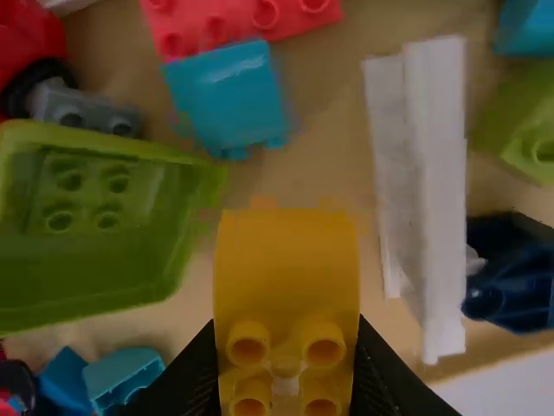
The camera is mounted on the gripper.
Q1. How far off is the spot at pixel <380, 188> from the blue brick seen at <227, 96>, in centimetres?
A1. 6.9 centimetres

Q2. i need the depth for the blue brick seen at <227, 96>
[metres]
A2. 0.103 metres

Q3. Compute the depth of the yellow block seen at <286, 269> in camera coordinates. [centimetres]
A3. 7.5 centimetres

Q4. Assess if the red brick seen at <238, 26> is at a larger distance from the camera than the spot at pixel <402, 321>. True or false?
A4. False

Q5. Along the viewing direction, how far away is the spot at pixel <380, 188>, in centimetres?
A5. 13.4 centimetres

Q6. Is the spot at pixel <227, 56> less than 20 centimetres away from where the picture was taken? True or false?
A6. True

